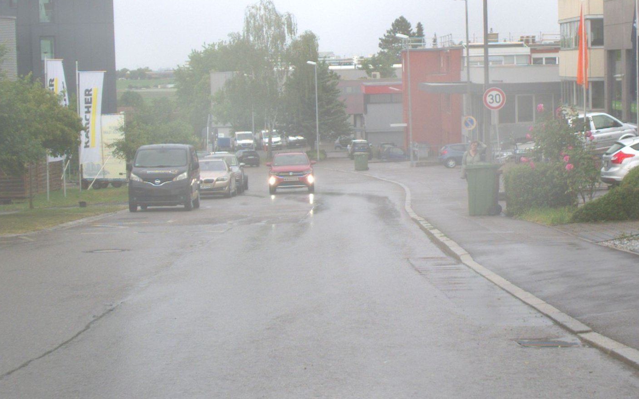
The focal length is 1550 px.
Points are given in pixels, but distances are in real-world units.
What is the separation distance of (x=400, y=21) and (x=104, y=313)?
27.9 m

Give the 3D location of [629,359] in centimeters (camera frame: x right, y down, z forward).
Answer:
(218, 112, 1096)

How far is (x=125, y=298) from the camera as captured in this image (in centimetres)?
1607

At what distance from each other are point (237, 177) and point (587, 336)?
4387cm

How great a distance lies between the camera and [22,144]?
31.2 m

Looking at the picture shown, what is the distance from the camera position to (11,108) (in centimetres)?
3054

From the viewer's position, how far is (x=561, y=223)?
26207 mm

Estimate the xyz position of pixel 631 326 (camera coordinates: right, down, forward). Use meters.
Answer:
(2.50, 1.01, 12.48)

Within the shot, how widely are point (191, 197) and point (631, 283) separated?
26.7 meters

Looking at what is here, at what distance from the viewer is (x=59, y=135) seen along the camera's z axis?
37031 mm

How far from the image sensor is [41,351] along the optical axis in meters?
12.0

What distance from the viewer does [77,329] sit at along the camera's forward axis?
13.3 meters

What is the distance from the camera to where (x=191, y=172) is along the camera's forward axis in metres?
41.4

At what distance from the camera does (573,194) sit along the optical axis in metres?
30.8

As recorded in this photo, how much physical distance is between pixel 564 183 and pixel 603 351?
18.8 meters

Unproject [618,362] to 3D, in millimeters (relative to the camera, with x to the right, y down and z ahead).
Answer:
(2107, 1141, 11003)
